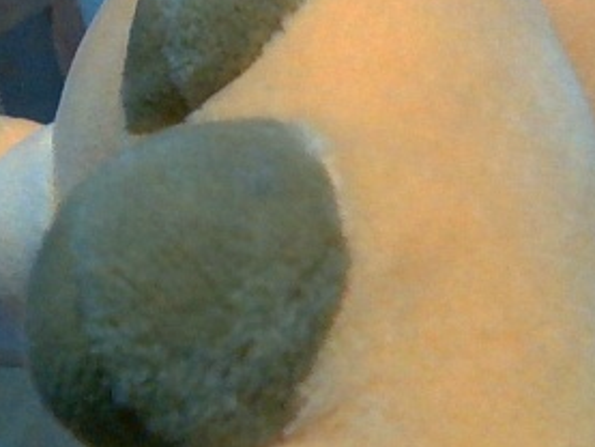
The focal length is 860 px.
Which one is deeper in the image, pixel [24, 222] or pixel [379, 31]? pixel [24, 222]
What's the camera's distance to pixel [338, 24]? 71mm
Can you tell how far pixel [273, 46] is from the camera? 69mm
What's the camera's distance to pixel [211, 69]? 67mm
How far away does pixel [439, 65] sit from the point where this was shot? 70mm
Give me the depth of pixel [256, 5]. 69mm
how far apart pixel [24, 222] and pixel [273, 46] 89mm
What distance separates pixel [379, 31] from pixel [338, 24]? 3mm
